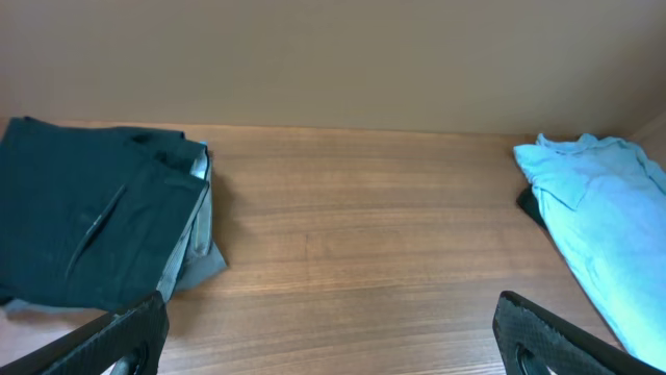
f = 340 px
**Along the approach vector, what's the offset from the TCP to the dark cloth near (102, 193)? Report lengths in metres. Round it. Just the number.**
0.30

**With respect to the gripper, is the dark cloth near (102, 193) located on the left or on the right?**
left

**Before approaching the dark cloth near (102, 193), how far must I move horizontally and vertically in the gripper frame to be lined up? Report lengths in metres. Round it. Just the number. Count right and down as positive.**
-0.29, 0.12

